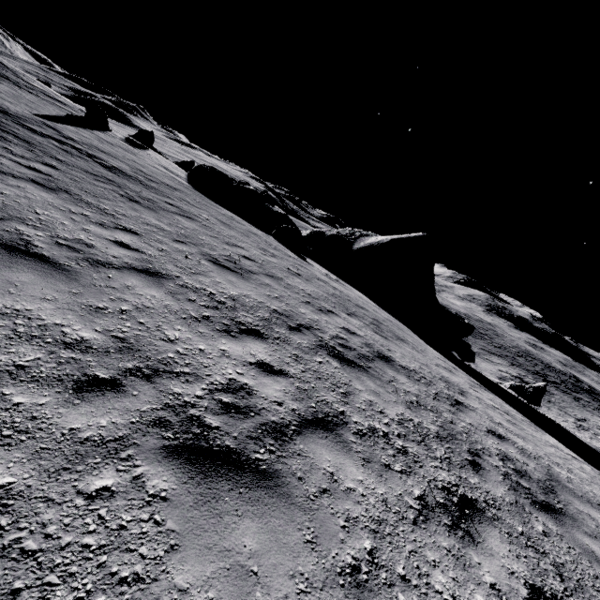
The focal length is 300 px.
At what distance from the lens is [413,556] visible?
296cm

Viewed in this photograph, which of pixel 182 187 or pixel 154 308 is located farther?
pixel 182 187

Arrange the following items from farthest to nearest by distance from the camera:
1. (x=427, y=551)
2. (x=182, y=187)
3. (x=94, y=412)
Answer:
(x=182, y=187) > (x=427, y=551) > (x=94, y=412)

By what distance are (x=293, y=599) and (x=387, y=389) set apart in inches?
177

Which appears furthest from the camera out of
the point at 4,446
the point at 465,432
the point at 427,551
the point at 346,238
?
the point at 346,238

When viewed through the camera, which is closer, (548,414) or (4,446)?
(4,446)

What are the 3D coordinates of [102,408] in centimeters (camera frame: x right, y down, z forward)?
(-183, 101, 279)

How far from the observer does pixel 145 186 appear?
39.5 ft

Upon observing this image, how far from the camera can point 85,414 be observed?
266 cm

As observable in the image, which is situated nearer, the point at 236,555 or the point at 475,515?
the point at 236,555

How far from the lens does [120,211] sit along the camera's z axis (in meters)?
8.01

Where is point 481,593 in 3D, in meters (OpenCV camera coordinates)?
(1.78, 2.88, 2.94)

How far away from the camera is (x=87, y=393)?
2.85 metres

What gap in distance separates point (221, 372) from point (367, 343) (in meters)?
5.13

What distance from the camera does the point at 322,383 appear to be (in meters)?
5.12

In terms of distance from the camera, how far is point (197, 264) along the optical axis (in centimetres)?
722

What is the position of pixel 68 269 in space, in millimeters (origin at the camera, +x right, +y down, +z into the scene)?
(-3472, -458, 4508)

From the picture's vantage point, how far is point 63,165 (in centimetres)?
922

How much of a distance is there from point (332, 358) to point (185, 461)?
3979 millimetres

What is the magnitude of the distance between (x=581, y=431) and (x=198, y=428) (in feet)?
148

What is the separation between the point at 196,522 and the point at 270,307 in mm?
5004

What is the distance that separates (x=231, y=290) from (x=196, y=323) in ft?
6.67

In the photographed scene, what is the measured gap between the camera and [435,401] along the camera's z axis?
694 centimetres
